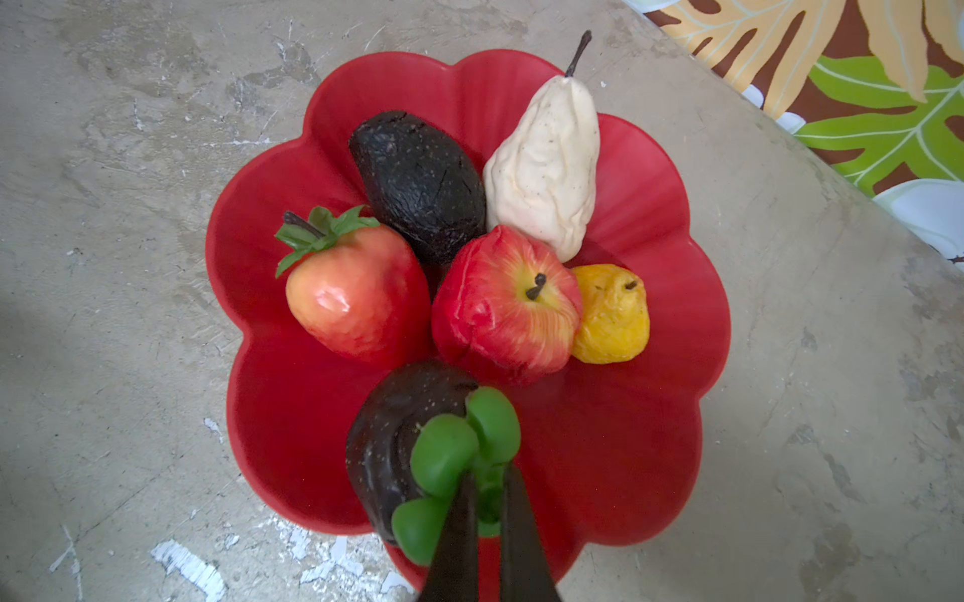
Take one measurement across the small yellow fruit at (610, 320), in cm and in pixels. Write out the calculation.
Real size ≈ 5.1 cm
Opposite edges: (610, 264), (610, 363)
Size in the image = 363 - 264 = 99 px
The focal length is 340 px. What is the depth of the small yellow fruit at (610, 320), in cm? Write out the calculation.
Depth = focal length * real size / size in the image = 340 * 5.1 / 99 = 17.5 cm
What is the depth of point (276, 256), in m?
0.155
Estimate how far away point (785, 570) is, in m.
0.220
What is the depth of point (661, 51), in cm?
30.8
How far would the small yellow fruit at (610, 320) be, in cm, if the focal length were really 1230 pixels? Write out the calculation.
Depth = focal length * real size / size in the image = 1230 * 5.1 / 99 = 63.4 cm
